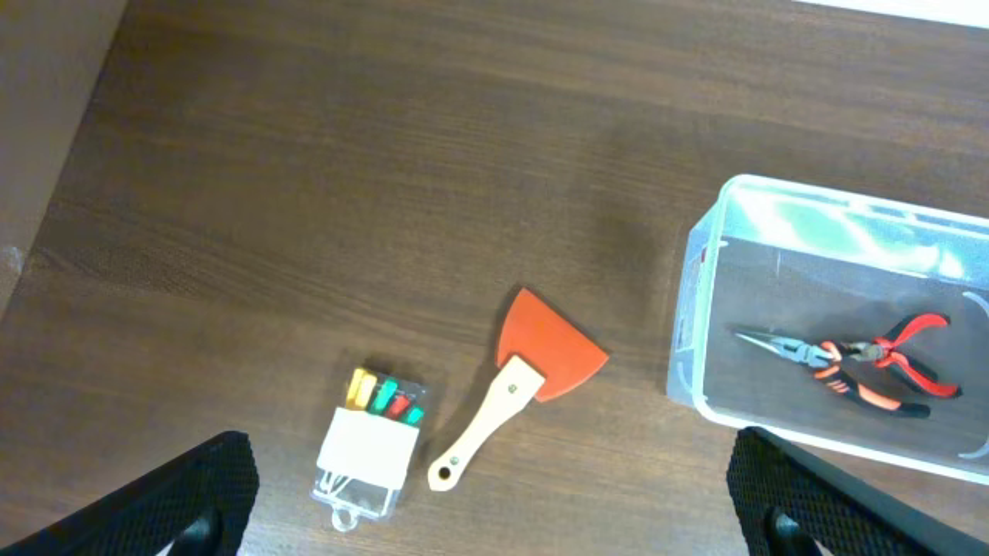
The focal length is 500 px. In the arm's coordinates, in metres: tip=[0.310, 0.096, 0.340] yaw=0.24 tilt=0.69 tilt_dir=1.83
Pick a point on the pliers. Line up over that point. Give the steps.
Pliers: at (822, 355)
Spot straight below the gripper: (499, 412)
Gap right in the image ≈ 0.281 m
Gap up in the image ≈ 0.051 m
Image right, in the arm's axes = (cos(yaw), sin(yaw)) = (cos(0.24), sin(0.24)) = (0.971, 0.238)
Image up, in the arm's axes = (-sin(yaw), cos(yaw)) = (-0.238, 0.971)
Move = gap right × image right + gap up × image up = 0.281 × (0.971, 0.238) + 0.051 × (-0.238, 0.971) = (0.261, 0.116) m
Target = tip + move = (0.310, 0.096) + (0.261, 0.116) = (0.571, 0.212) m
Distance to move = √(0.261² + 0.116²) = 0.286 m
Lined up already (within 0.02 m)? 0.286 ≥ 0.02, so no
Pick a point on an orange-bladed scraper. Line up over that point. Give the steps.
Orange-bladed scraper: at (550, 357)
Spot straight below the gripper: (499, 412)
Gap right in the image ≈ 0.043 m
Gap up in the image ≈ 0.047 m
Image right, in the arm's axes = (cos(yaw), sin(yaw)) = (cos(0.24), sin(0.24)) = (0.971, 0.238)
Image up, in the arm's axes = (-sin(yaw), cos(yaw)) = (-0.238, 0.971)
Move = gap right × image right + gap up × image up = 0.043 × (0.971, 0.238) + 0.047 × (-0.238, 0.971) = (0.031, 0.056) m
Target = tip + move = (0.310, 0.096) + (0.031, 0.056) = (0.341, 0.152) m
Distance to move = √(0.031² + 0.056²) = 0.064 m
Lined up already (within 0.02 m)? 0.064 ≥ 0.02, so no
